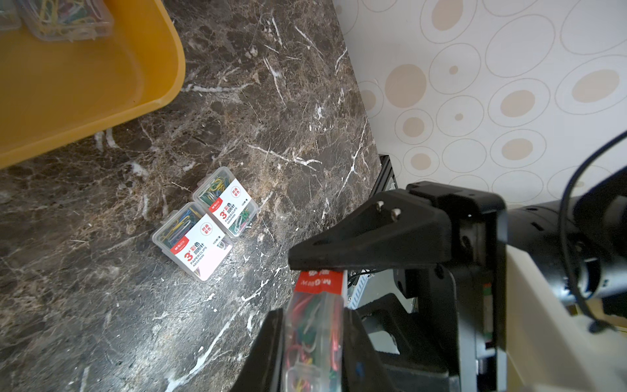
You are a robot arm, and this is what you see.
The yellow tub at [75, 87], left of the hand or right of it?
left
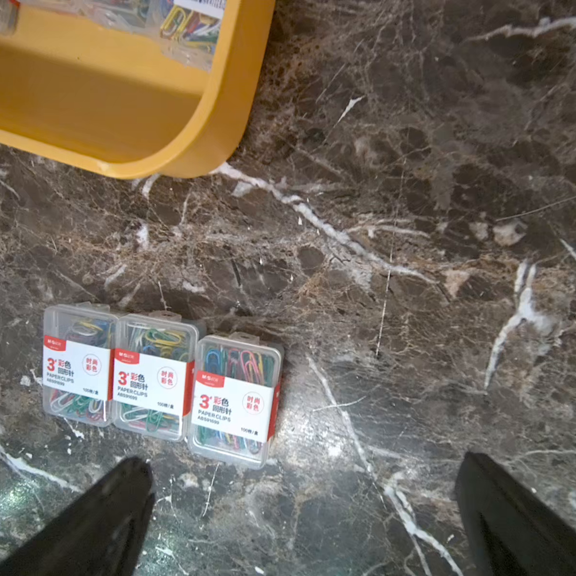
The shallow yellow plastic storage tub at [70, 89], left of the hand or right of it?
left
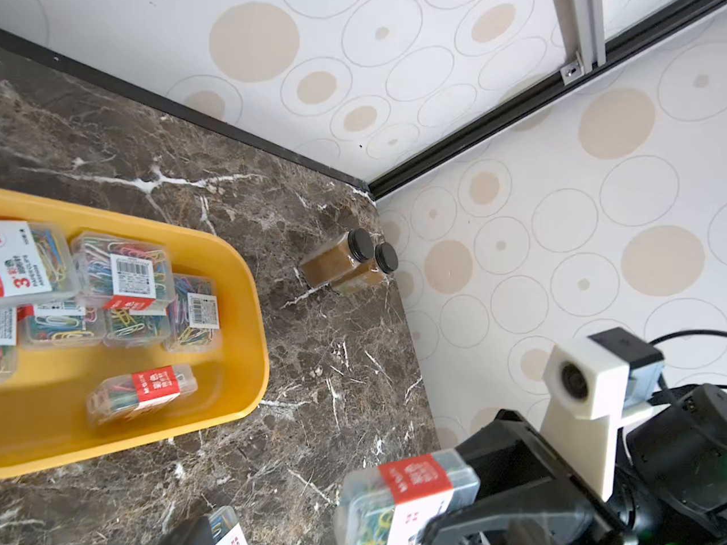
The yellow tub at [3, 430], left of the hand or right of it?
left
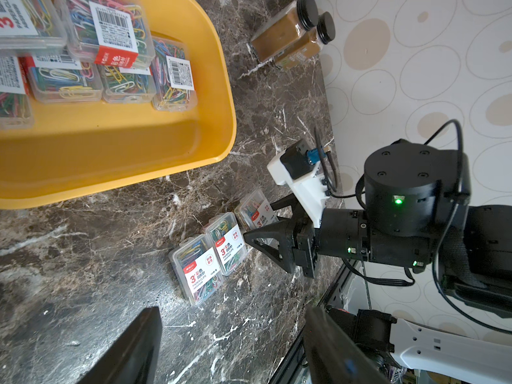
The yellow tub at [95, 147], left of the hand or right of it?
left
